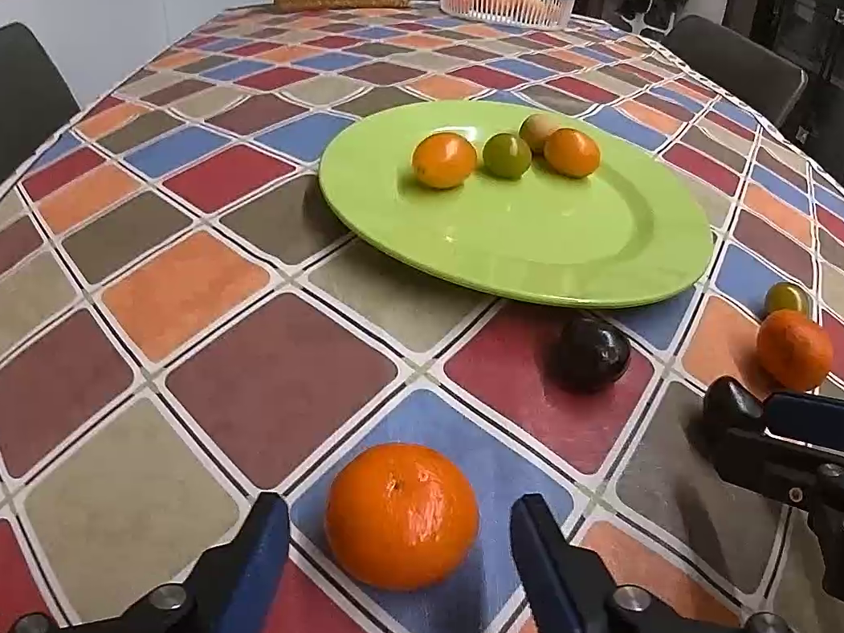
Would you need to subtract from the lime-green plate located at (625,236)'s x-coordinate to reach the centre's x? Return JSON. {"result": "yes"}
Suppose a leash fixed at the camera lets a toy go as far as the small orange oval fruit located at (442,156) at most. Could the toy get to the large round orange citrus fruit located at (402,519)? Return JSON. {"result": "yes"}
